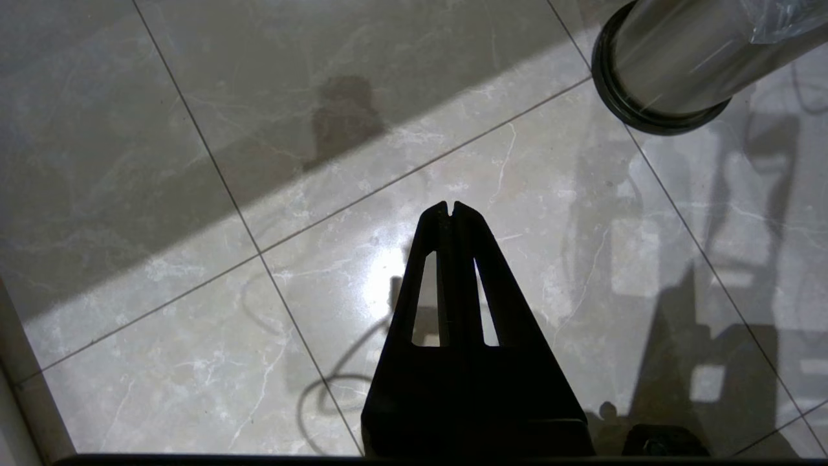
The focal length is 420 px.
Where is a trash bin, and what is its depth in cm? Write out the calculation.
Position in the image: (686, 50)
Edge pixels: (592, 67), (781, 67)
Size in pixels = 781 − 592 = 189 px
Actual size ≈ 24.2 cm
Distance = focal length × actual size / size in pixels = 420 × 24.2 / 189 = 53.8 cm
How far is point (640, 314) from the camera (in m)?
0.620
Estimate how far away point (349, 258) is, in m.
0.630
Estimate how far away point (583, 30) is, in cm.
66.9
